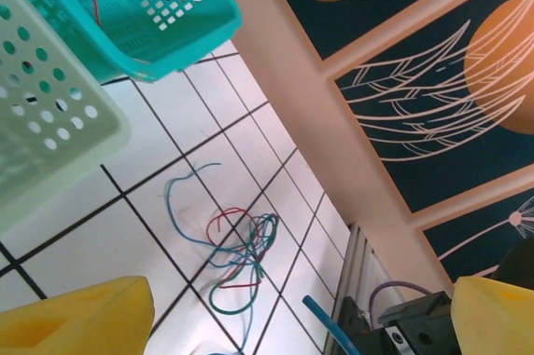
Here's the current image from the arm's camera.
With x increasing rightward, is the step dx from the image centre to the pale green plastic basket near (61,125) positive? no
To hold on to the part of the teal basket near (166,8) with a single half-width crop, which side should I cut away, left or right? right
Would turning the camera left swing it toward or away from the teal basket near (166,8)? toward
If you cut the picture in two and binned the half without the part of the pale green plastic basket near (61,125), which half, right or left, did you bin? right
